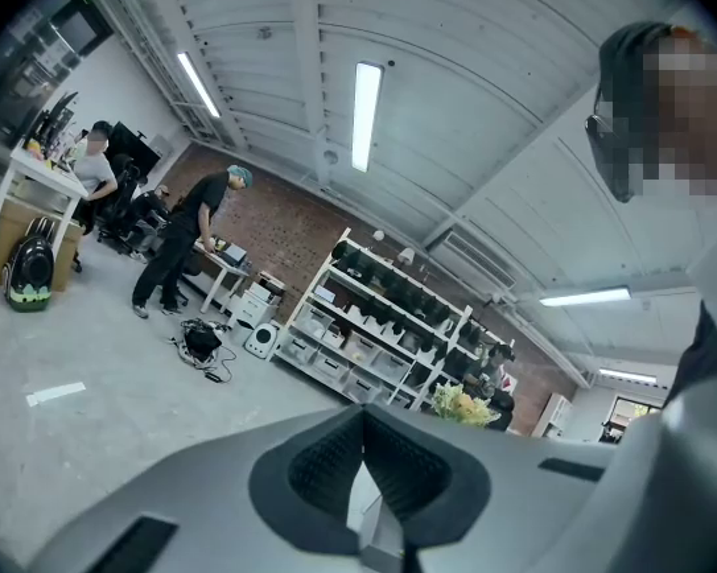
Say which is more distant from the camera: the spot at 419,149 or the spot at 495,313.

I'd go with the spot at 495,313.

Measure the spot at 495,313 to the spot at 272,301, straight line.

approx 12.6 feet

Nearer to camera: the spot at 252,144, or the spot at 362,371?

I'd say the spot at 362,371.

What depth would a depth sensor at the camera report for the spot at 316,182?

Around 11.0 feet.

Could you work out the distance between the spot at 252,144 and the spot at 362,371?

Somewhere around 15.1 feet.

